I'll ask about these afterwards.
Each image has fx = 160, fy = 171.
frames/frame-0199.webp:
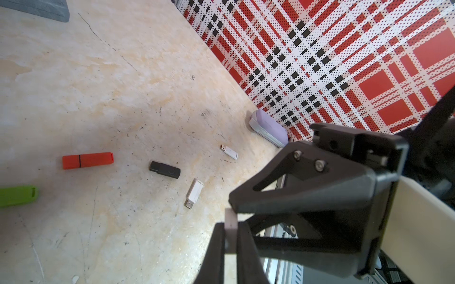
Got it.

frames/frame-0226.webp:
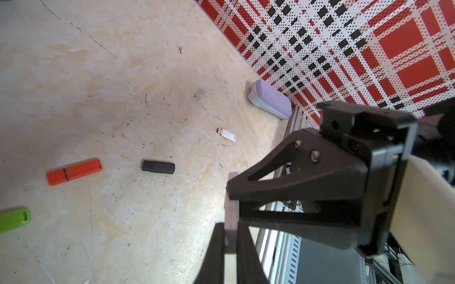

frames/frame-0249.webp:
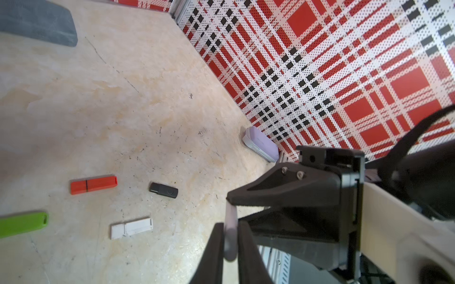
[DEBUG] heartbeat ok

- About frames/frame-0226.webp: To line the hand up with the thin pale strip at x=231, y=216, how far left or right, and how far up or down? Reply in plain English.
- Jog 0.1 centimeters right and 0.6 centimeters up.
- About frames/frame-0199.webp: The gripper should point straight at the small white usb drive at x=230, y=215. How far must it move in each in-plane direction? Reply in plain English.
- That's 0.0 centimeters right and 0.7 centimeters up.
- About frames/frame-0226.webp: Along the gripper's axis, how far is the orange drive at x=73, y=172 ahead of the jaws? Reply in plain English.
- Roughly 11.6 centimeters ahead of the tips.
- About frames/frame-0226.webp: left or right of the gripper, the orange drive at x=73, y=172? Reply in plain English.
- left
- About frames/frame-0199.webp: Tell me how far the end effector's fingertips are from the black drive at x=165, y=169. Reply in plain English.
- Around 23.0 centimeters to the black drive at x=165, y=169.
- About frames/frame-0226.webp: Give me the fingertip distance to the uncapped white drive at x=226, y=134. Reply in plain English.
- Something like 31.5 centimeters.
